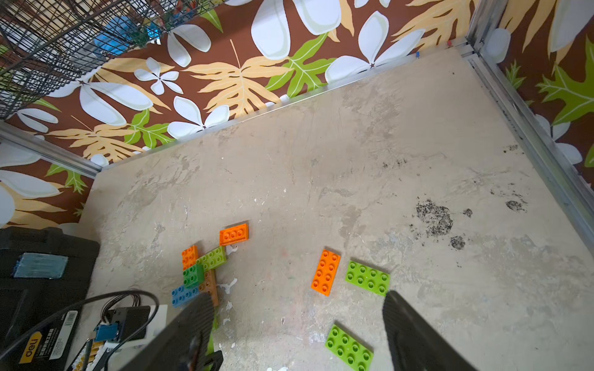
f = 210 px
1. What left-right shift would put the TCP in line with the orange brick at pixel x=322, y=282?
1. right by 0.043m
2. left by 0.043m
1. right by 0.043m
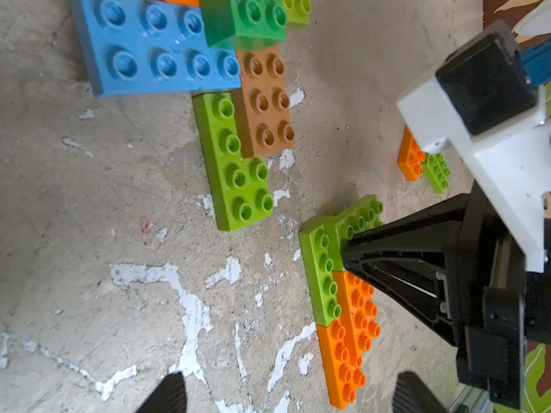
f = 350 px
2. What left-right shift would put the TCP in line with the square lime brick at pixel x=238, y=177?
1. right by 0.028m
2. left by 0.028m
2. left by 0.028m
